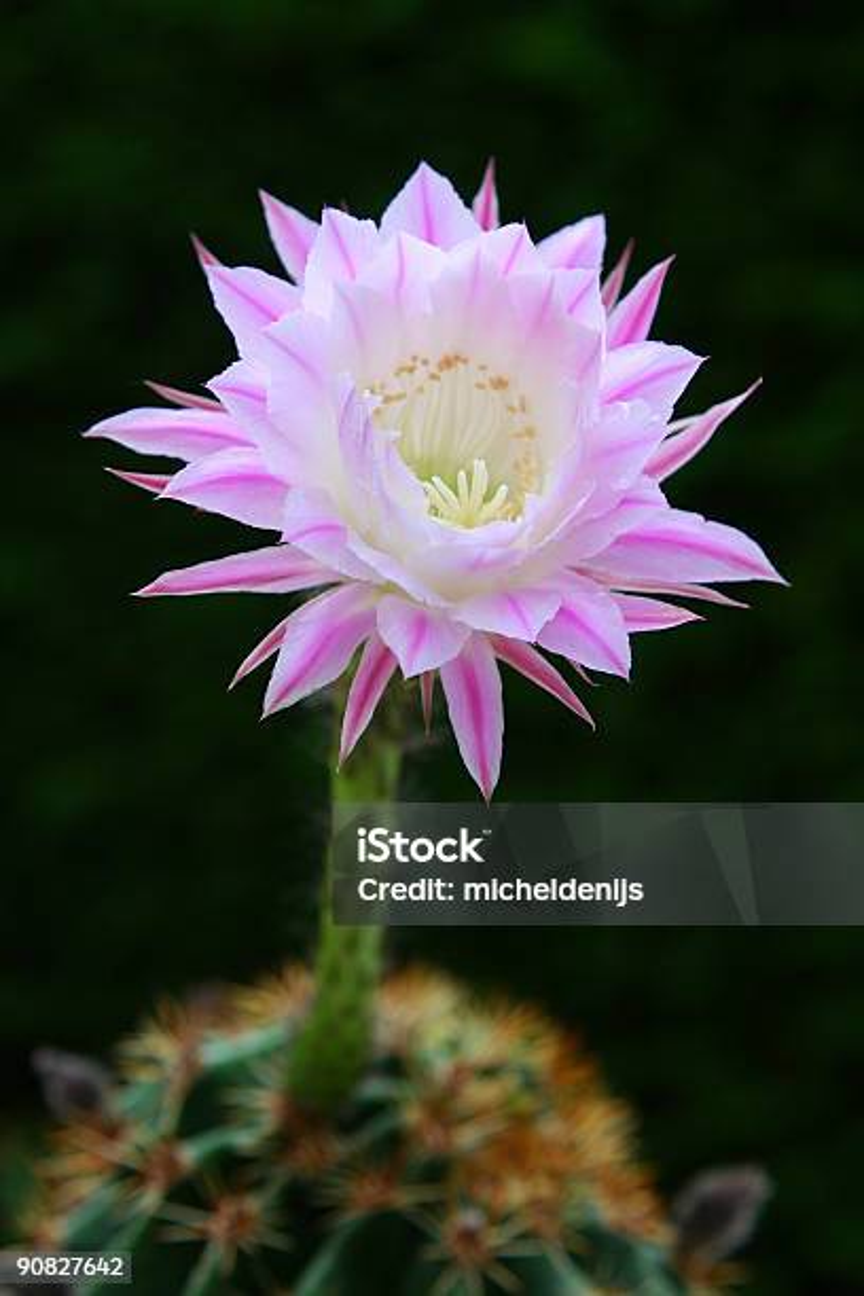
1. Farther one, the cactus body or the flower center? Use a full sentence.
Given the cactus body and the flower center, the farther one from the lens is the cactus body.
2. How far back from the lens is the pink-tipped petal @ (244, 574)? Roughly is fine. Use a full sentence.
The pink-tipped petal @ (244, 574) sits 0.49 m from the camera.
